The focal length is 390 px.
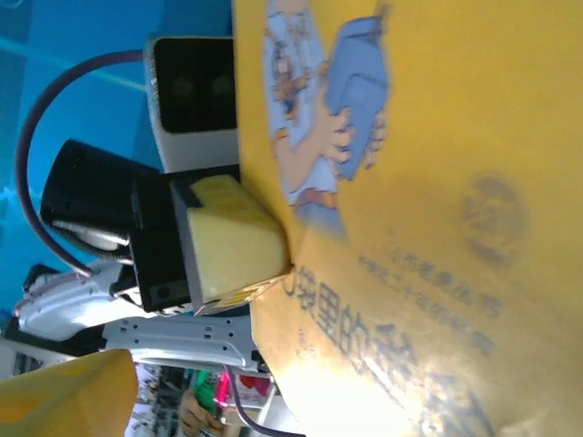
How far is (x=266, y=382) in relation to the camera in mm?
880

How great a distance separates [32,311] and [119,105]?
0.405m

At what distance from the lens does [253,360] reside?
1.586 ft

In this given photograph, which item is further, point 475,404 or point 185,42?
point 185,42

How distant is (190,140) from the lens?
0.185m

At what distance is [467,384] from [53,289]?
1.447 feet

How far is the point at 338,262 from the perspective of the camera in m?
0.096

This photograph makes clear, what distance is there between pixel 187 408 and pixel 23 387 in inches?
44.12

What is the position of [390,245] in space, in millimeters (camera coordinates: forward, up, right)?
(76, -5, 19)

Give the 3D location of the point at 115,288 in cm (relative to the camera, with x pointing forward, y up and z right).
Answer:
(33.4, -6.0, -15.1)

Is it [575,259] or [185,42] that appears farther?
[185,42]

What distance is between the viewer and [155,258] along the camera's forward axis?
182mm

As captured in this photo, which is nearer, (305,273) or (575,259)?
(575,259)

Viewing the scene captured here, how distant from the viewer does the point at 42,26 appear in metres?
0.616

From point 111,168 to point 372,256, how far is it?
211 mm

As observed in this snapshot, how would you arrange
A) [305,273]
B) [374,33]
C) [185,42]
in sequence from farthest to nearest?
1. [185,42]
2. [305,273]
3. [374,33]

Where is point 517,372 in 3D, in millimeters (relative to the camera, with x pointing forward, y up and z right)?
(55, -22, 33)

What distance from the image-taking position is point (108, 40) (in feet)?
2.137

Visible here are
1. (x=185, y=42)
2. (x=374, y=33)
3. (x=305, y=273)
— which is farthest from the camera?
(x=185, y=42)

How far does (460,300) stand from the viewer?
61 mm

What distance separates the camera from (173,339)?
18.85 inches

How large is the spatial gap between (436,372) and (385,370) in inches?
0.66

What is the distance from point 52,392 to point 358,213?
0.068m
